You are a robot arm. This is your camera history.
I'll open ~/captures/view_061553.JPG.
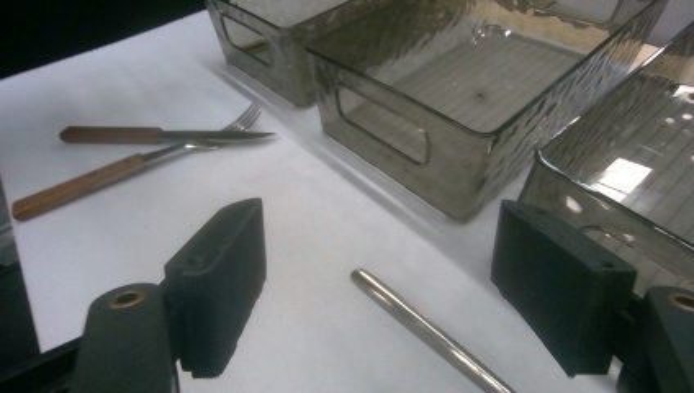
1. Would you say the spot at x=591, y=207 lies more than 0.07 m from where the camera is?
Yes.
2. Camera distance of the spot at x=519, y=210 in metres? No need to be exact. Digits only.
0.09
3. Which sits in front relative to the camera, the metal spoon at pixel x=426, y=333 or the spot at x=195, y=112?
metal spoon at pixel x=426, y=333
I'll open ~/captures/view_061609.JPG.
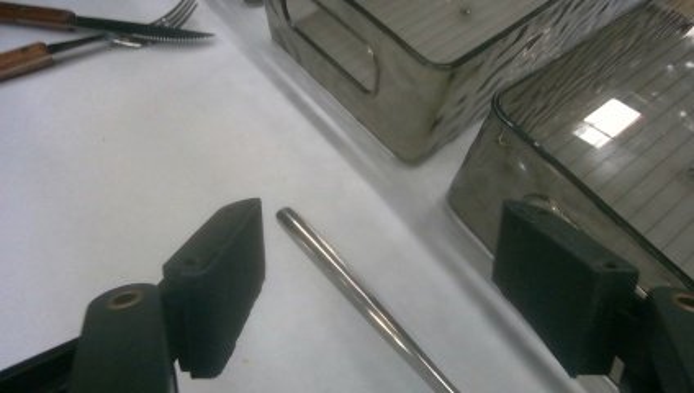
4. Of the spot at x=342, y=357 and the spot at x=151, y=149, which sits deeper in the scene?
spot at x=151, y=149
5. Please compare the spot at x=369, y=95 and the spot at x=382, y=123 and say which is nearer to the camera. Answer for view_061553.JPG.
spot at x=369, y=95
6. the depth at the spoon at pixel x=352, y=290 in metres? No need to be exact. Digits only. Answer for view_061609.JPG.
0.18
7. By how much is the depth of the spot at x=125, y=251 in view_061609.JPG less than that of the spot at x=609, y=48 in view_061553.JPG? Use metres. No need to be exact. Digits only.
0.05
